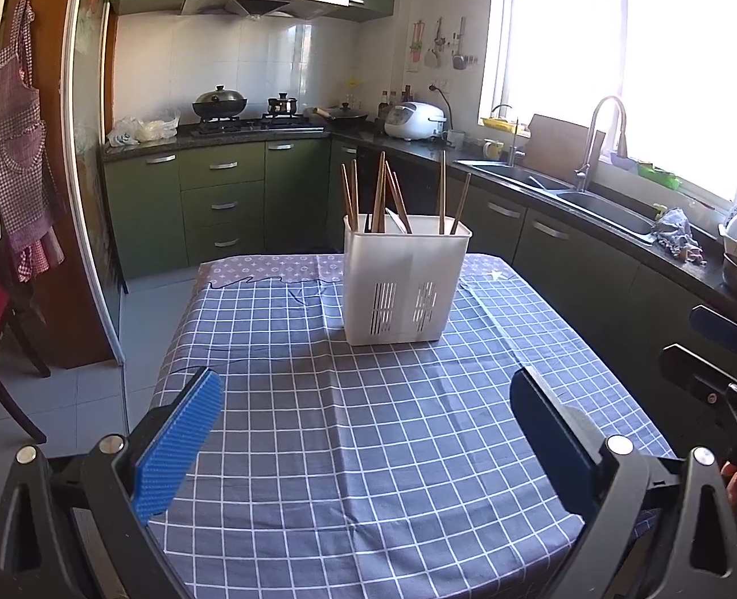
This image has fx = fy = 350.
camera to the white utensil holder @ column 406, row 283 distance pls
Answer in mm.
Estimated at 407 millimeters.

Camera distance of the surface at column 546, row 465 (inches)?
Maybe 3.2 inches.

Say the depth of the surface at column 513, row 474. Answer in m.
0.298 meters from the camera.

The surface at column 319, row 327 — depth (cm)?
The surface at column 319, row 327 sits about 47.7 centimeters away.

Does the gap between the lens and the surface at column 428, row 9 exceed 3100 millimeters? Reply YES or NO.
NO

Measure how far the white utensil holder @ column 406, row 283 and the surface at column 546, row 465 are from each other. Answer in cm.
~33.1 centimeters

